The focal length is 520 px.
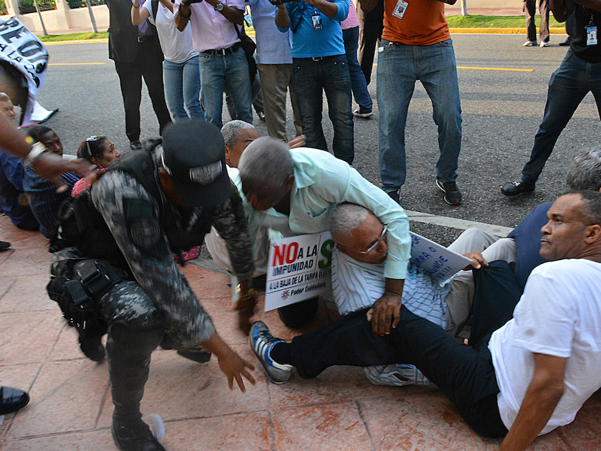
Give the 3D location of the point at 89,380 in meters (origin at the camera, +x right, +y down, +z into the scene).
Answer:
(-1.02, 0.75, 2.57)

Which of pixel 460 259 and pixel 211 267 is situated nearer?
pixel 460 259

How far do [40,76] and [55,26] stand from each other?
19.5 m

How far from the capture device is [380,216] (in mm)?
2339

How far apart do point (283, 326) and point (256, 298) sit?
1.36ft

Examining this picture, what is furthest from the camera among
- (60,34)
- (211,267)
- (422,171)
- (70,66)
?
(60,34)

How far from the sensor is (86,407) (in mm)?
2405

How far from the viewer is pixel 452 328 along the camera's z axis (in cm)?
261

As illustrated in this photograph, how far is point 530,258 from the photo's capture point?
242cm

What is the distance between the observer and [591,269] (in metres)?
1.74

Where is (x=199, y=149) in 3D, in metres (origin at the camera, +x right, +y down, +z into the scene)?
(-0.32, -0.24, 1.68)

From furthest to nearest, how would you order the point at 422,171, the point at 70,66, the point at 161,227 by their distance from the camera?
1. the point at 70,66
2. the point at 422,171
3. the point at 161,227

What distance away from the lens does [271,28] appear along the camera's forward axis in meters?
4.61

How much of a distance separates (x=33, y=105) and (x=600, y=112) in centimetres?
606

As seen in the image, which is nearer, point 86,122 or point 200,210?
point 200,210

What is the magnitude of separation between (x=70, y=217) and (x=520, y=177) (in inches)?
147

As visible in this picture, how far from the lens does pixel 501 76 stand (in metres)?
7.89

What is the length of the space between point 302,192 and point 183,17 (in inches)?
115

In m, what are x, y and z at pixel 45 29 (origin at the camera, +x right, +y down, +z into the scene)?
(-10.34, -7.96, 21.51)

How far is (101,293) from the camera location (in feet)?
6.43

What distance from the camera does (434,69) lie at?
3.73 metres

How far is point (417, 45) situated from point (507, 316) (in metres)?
2.21

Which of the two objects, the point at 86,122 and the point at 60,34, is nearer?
the point at 86,122
